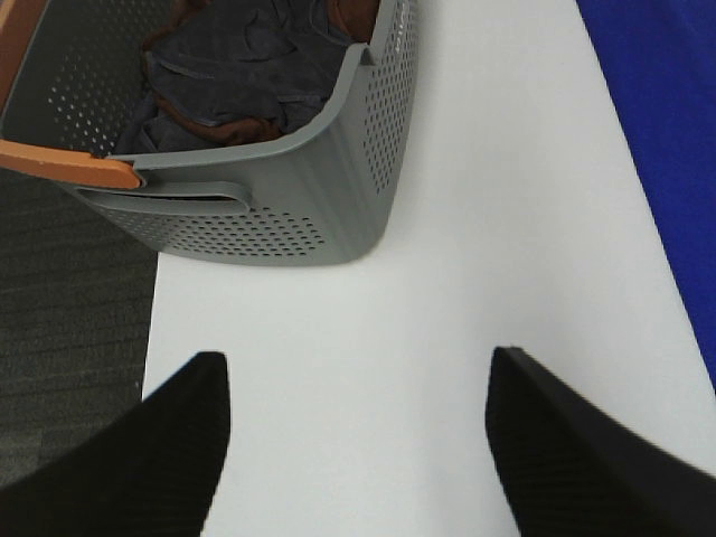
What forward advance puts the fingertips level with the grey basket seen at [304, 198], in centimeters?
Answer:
Roughly 23.5 centimeters ahead of the tips.
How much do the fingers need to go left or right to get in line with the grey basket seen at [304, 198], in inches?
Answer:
1.1 inches to the left to line up with the grey basket seen at [304, 198].
